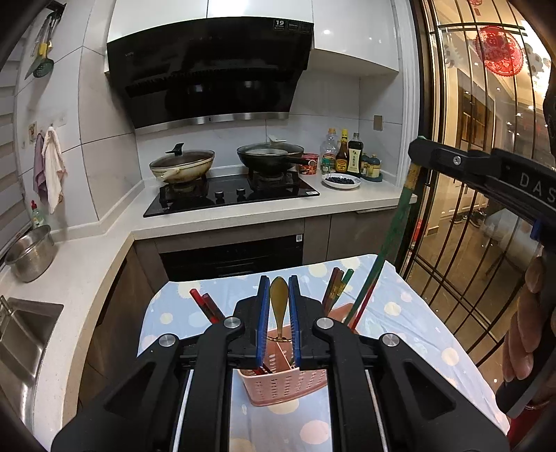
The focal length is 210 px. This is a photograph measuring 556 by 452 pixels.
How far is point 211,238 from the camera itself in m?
0.765

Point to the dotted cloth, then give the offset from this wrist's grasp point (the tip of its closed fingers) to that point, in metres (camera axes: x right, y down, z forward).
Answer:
(410, 313), offset (0.318, 0.176, 0.283)

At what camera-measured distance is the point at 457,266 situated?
0.788 meters

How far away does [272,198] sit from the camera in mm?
871

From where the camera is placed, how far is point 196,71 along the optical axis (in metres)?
0.673

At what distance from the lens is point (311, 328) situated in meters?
0.077

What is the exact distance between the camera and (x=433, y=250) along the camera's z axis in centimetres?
95.8

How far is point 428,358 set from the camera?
0.298 meters

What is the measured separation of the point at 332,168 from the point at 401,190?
425 millimetres

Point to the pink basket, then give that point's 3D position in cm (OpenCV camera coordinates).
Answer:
(288, 385), at (1.4, 22.0, 23.5)

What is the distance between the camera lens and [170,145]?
41.77 inches

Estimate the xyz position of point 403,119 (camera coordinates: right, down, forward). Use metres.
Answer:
(0.660, -0.562, 0.890)

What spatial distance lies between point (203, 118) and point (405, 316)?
121.5 centimetres

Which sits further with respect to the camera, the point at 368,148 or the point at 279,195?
the point at 368,148

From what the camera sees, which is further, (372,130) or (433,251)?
(372,130)

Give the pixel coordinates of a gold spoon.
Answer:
[278,306]

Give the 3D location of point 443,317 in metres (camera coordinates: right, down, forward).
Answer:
(0.939, 0.524, 0.861)

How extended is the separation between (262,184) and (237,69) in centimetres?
55.5

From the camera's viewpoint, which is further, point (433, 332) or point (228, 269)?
point (228, 269)

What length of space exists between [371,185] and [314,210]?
463 millimetres
